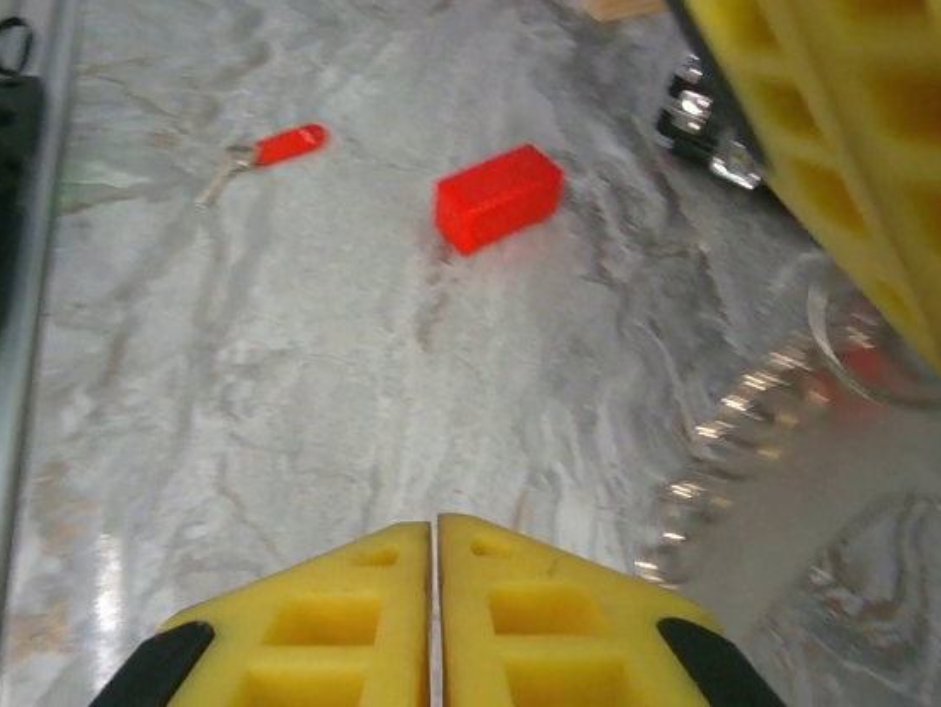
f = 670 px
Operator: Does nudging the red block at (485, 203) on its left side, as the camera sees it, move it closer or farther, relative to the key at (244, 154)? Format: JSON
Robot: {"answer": "farther"}
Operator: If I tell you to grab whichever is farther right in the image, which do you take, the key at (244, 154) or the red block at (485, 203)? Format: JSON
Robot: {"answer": "the red block"}
